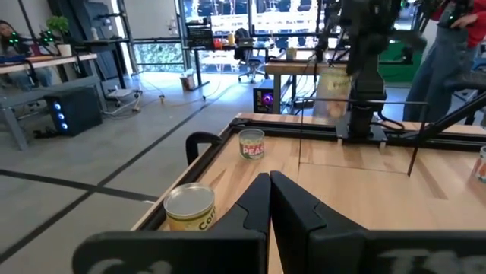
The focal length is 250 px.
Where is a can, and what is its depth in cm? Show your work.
Pixel: (190, 208)
Opposite edges: (164, 207), (214, 206)
Apparent size = sqrt((214 - 164)**2 + (207 - 206)**2) = 50 px
Real size ~ 6.6 cm
Depth = focal length * real size / apparent size = 250 * 6.6 / 50 = 33.0 cm
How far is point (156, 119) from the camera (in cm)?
336.5
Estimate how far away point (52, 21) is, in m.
3.038
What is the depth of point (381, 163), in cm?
57.8
